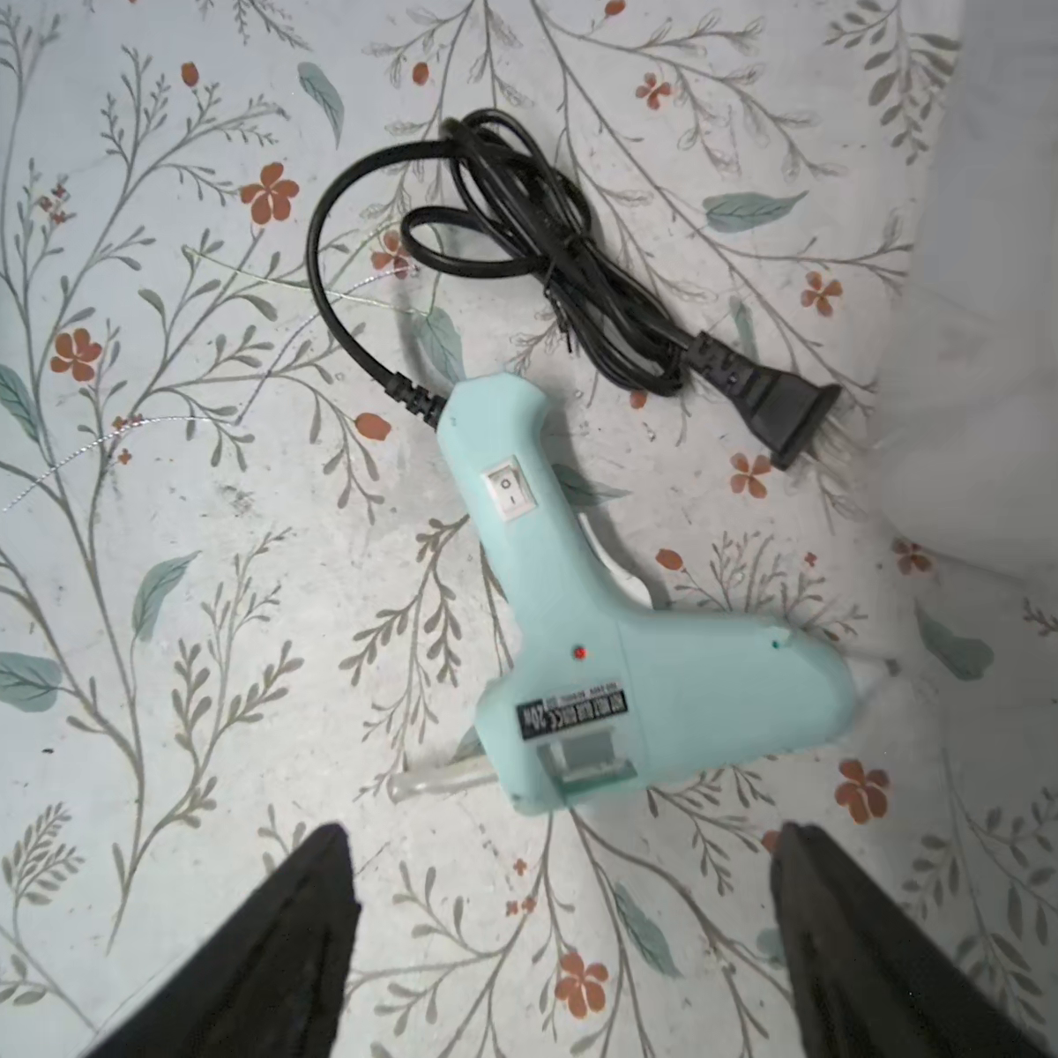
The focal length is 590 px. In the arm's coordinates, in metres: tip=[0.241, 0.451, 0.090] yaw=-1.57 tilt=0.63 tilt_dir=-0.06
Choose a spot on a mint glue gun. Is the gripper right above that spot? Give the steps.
Mint glue gun: pixel (643, 696)
Spot straight below the gripper: (567, 771)
Error right in the picture: about 0.020 m
Error up in the picture: about 0.018 m
Picture right, in the arm's axes = (cos(yaw), sin(yaw)) = (cos(-1.57), sin(-1.57)) = (0.001, -1.000)
Picture up, in the arm's axes = (-sin(yaw), cos(yaw)) = (1.000, 0.001)
Move = error right * picture right + error up * picture up = 0.020 * (0.001, -1.000) + 0.018 * (1.000, 0.001) = (0.018, -0.020) m
Target = tip + move = (0.241, 0.451) + (0.018, -0.020) = (0.259, 0.431) m
Distance to move = sqrt(0.018^2 + (-0.020)^2) = 0.027 m
Lined up (within 0.02 m)? 0.027 >= 0.02, so no
